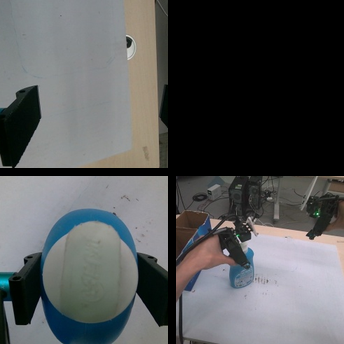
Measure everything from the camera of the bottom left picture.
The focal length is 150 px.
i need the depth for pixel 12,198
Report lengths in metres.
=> 0.245 m
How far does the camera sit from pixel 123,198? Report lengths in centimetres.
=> 24.3 cm
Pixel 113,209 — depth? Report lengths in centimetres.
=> 24.2 cm
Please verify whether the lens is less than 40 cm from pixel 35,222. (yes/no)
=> Yes
